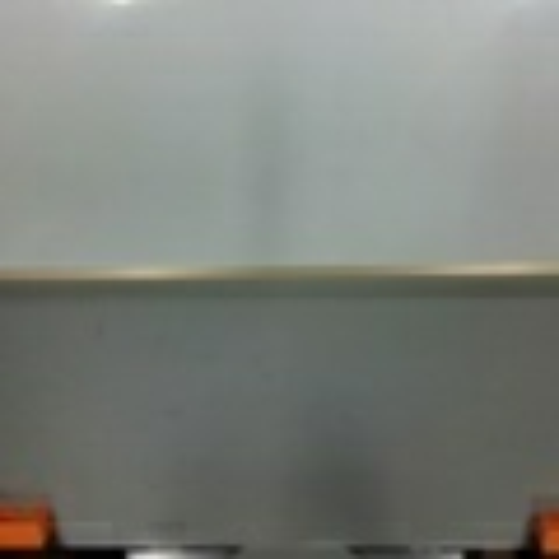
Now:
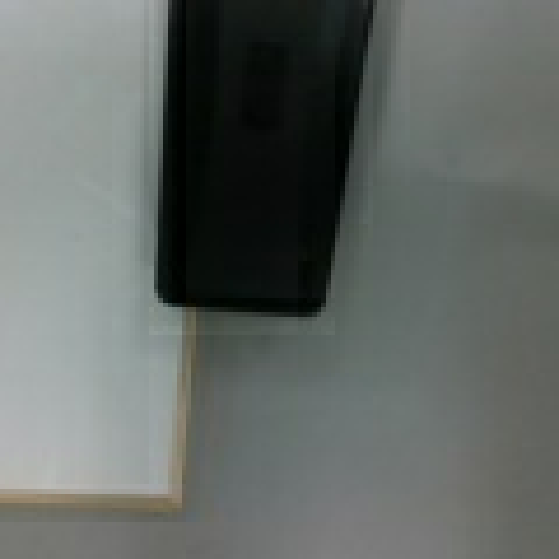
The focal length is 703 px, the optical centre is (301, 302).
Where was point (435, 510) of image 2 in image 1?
out of view
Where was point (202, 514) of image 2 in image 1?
out of view
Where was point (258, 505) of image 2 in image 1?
out of view
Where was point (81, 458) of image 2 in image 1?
out of view
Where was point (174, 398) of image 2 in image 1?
out of view
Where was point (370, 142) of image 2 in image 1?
out of view
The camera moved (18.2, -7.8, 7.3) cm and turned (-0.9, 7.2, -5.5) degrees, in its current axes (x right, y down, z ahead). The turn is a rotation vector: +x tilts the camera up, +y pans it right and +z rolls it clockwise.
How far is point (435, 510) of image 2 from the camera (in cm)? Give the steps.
Same point in image 1: out of view, so can't triangulate
Estimated depth ≈ 28.5 cm
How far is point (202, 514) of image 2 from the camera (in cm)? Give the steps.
Same point in image 1: out of view, so can't triangulate
Estimated depth ≈ 28.0 cm
